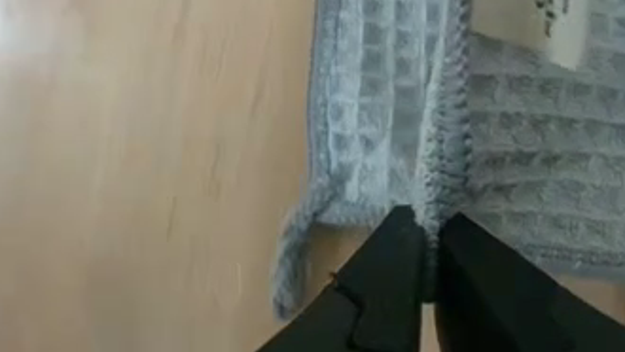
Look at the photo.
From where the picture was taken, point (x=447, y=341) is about 8.8 cm away.
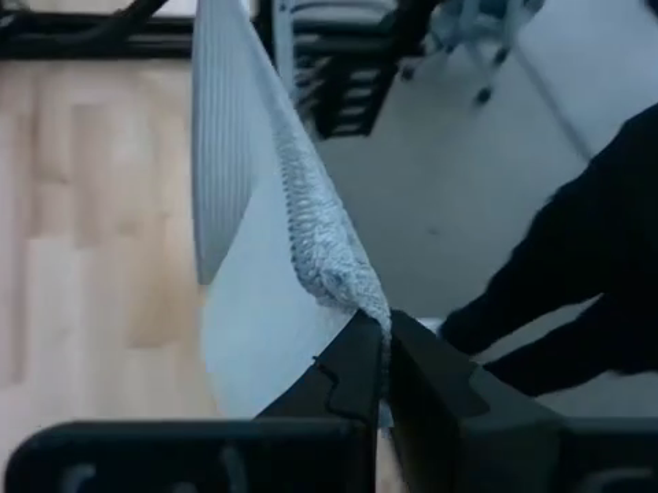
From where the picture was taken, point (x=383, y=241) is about 160.6 cm away.
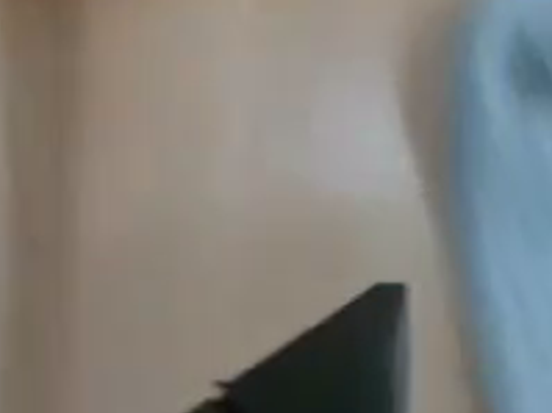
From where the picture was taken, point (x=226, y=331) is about 21.4 cm away.
